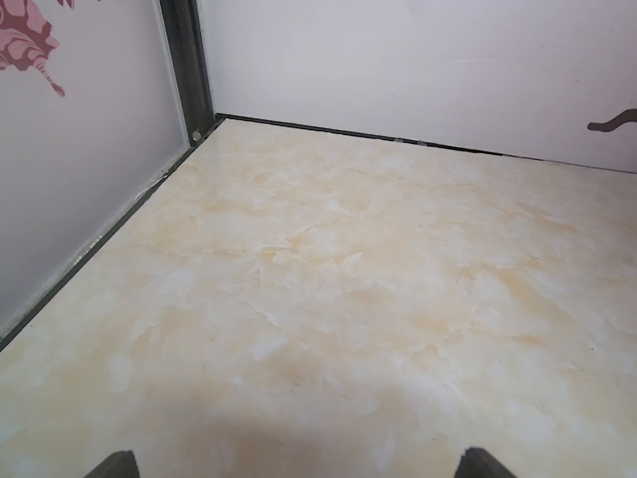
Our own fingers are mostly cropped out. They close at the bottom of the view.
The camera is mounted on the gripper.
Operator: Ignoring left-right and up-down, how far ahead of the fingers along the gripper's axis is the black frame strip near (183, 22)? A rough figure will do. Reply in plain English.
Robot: 40 centimeters ahead.
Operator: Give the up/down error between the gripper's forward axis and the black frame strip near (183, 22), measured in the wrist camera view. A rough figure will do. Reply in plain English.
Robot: 16 centimeters up relative to the gripper axis.
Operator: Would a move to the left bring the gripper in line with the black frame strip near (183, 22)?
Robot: yep
